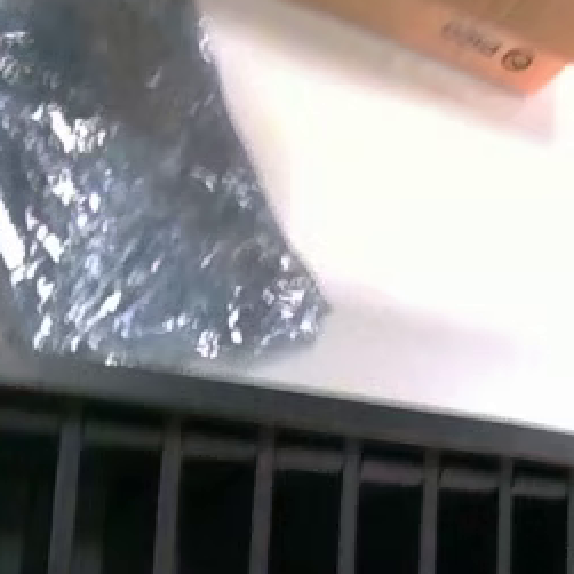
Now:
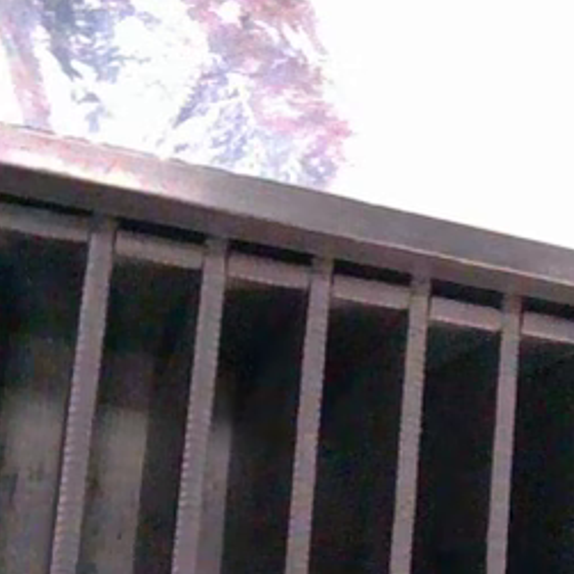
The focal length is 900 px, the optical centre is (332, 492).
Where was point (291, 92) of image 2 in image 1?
[227, 237]
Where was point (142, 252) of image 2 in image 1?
[107, 438]
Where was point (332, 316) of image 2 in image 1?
[276, 483]
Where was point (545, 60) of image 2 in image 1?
[455, 193]
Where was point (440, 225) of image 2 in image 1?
[369, 406]
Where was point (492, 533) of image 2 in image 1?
out of view
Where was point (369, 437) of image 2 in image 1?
out of view
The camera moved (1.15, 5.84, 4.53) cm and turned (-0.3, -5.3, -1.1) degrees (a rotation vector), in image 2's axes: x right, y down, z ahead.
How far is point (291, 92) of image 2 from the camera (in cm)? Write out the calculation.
Match in image 1: (227, 237)
Lens distortion: small
With the camera's turn undone = (227, 237) rotated by (0.3, 5.3, 1.1) degrees = (316, 232)
Parallax in y = 232 - 92 = 140 px
Pixels from centre = 232 - 492 = -260 px
Depth = (focal length * move down - pixels from centre * move ahead) / parallax = (900 * 5.84 - (-260) * 4.53) / 140 = (5256 - (-1177.8)) / 140 = 6433.8 / 140 = 46.0 cm
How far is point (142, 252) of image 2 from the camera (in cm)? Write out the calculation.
Match in image 1: (107, 438)
Lens distortion: small
With the camera's turn undone = (107, 438) rotated by (0.3, 5.3, 1.1) degrees = (195, 431)
Parallax in y = 431 - 252 = 179 px
Pixels from centre = 431 - 492 = -61 px
Depth = (focal length * move down - pixels from centre * move ahead) / parallax = (900 * 5.84 - (-61) * 4.53) / 179 = (5256 - (-276.33)) / 179 = 5532.33 / 179 = 30.9 cm
